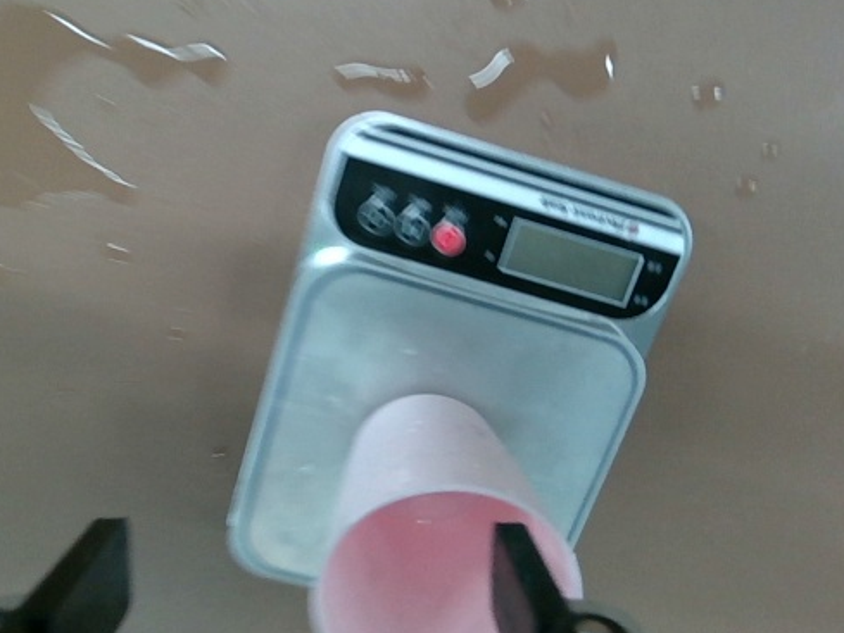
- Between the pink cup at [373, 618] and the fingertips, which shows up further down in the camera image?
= the pink cup at [373, 618]
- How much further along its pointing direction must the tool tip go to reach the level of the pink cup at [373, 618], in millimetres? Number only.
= 35
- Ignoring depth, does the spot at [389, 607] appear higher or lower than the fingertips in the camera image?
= lower
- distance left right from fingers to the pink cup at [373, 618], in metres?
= right: 0.016
